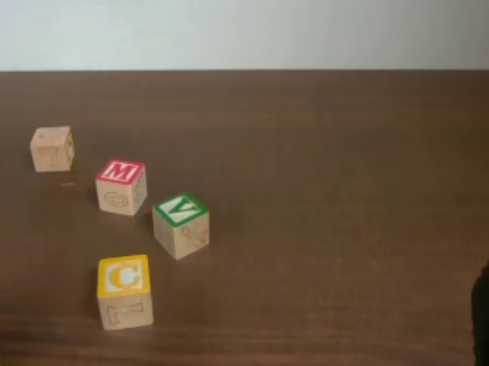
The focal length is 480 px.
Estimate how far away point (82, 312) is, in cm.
29.8
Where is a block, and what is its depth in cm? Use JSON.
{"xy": [126, 309], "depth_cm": 28.1}
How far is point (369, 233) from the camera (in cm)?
35.7
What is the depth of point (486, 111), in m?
0.525
